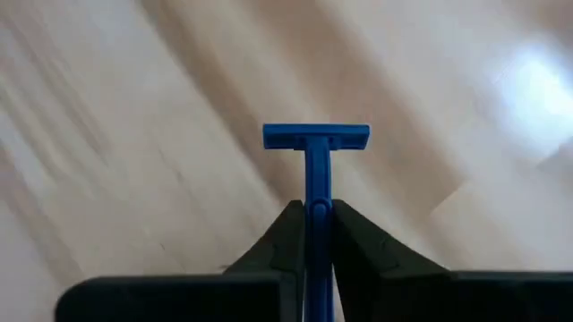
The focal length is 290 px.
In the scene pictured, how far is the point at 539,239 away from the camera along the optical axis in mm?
142

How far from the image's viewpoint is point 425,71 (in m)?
0.15

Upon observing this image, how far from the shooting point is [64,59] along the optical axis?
0.13 meters

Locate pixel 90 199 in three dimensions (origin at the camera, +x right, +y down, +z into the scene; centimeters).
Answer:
(-8.7, 1.7, 12.4)

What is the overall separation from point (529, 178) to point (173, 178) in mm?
176

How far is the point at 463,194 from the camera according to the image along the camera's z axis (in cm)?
14.2

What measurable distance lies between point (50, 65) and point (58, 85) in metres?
0.01

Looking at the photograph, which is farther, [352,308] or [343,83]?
[343,83]

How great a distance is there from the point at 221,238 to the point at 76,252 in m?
0.06

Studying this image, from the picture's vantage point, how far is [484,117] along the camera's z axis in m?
0.15

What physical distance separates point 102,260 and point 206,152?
0.205 feet

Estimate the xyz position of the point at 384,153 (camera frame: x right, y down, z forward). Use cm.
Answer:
(4.5, -0.4, 14.1)

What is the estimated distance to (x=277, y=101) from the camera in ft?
0.46

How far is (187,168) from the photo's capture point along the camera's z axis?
0.13 metres

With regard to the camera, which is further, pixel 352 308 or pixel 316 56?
pixel 316 56

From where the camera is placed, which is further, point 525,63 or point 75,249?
point 525,63

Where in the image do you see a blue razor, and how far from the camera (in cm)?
(315,156), 10.4 cm

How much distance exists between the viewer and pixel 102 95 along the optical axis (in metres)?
0.13
